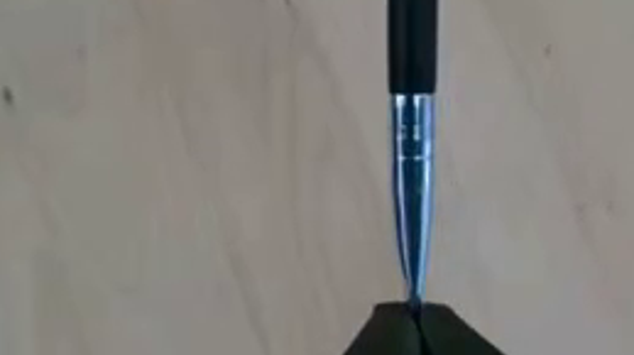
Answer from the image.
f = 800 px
Question: how far away is the surface at (47, 197) from the camera in this shot
(Unit: cm)
Answer: 23.2

Question: In this picture, how far from the camera is the surface at (304, 201)? (Unit: cm)
Answer: 22.5

Question: Depth estimate for the surface at (253, 62), please. (Unit: cm)
Answer: 23.1

Question: If I'm looking through this camera, how far away is the surface at (463, 86)? (Unit: cm)
Answer: 22.4

Question: Roughly how far is the surface at (179, 111) from the surface at (304, 201) in the actual scene? (Unit: cm)
Answer: 4.5

Question: Guess how far the surface at (33, 101) is from the lens. (Unit: cm)
Answer: 23.5

Question: Give the depth of the surface at (179, 111) relative to the camera. (Unit: cm)
Answer: 23.1

